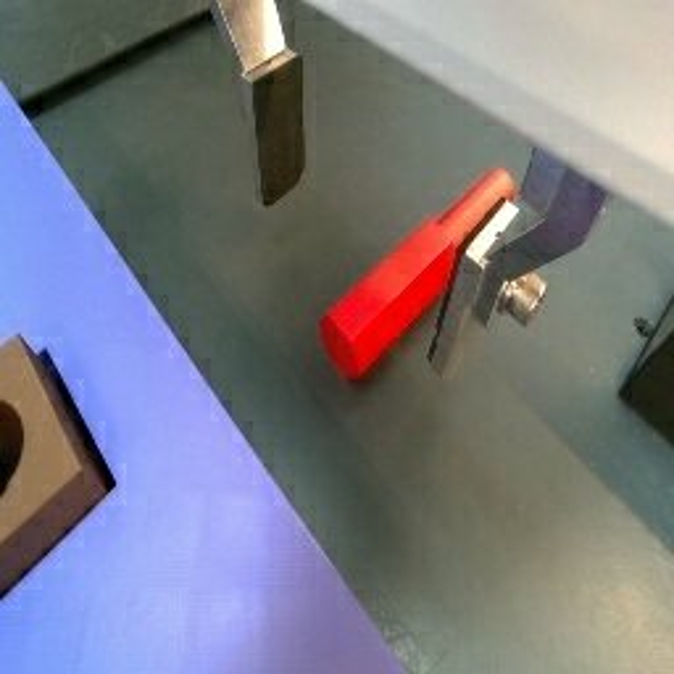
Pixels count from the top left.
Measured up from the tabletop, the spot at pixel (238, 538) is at five centimetres.
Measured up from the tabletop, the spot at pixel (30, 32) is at two centimetres.
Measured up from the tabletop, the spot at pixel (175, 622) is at five centimetres.
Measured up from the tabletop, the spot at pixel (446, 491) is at zero centimetres.
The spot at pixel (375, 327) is two centimetres above the tabletop.
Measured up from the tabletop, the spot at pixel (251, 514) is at five centimetres.
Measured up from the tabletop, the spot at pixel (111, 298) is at five centimetres.
